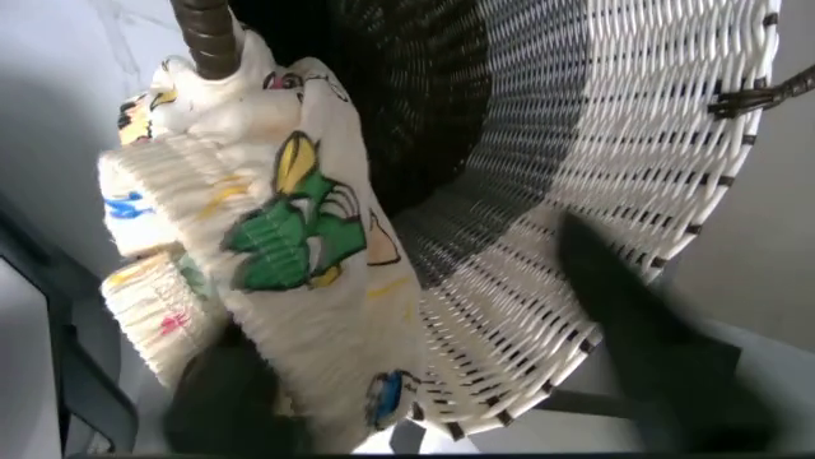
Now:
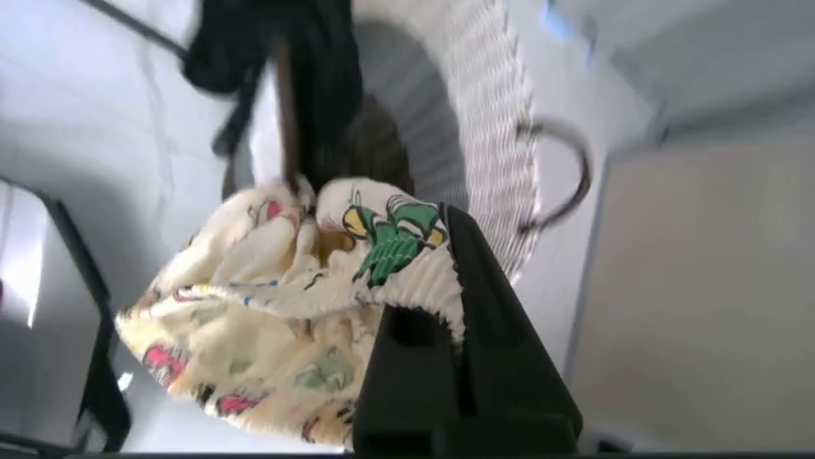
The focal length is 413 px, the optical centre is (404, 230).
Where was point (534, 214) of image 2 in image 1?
[756, 77]
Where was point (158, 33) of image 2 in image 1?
out of view
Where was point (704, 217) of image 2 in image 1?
out of view
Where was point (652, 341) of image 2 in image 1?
[799, 231]
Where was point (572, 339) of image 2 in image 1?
hidden
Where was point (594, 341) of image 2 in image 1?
[706, 230]
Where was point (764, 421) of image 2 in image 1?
out of view
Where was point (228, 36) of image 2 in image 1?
out of view
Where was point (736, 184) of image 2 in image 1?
out of view
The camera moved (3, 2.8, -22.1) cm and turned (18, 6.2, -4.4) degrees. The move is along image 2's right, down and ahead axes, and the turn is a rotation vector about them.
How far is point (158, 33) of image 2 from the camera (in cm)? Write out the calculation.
Match in image 1: out of view, so can't triangulate
Depth by eye ~ 72.9 cm
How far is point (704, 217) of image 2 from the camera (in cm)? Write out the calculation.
Match in image 1: out of view, so can't triangulate
Depth by eye ~ 101.6 cm
